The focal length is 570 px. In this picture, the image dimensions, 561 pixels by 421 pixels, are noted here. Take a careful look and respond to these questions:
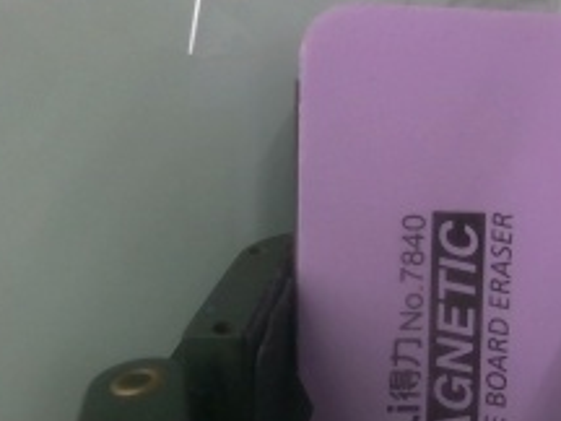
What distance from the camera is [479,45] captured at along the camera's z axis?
79 millimetres

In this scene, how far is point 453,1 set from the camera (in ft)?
0.438

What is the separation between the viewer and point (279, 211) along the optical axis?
115 mm

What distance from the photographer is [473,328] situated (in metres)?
0.074

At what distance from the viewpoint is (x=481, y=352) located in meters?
0.073

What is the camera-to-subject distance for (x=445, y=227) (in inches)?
2.97

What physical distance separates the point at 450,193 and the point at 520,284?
0.016 meters

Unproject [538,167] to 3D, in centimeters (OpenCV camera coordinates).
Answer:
(3.6, -0.6, 7.5)

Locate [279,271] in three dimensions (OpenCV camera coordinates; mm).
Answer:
(0, 9, 81)

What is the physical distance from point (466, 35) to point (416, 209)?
0.087 ft

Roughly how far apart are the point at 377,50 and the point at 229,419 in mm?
53

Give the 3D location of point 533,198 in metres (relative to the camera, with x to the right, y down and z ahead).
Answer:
(0.036, -0.002, 0.075)

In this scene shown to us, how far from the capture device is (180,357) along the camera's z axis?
0.227ft

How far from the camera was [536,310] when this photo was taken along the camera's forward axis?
0.241ft

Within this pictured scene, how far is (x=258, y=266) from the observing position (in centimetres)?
8.4

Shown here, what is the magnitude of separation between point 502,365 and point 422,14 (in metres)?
0.051
